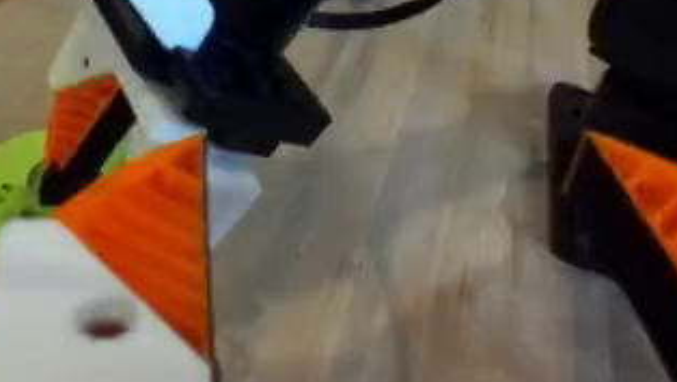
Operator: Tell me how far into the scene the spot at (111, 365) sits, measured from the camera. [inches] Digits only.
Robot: 4.7
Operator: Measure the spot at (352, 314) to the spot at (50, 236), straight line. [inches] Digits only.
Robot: 10.0
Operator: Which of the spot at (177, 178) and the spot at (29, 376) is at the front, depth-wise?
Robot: spot at (29, 376)
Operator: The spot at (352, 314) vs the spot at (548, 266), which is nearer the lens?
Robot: spot at (352, 314)
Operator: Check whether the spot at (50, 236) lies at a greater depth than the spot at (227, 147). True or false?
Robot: False
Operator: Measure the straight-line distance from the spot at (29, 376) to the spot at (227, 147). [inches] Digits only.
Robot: 6.3
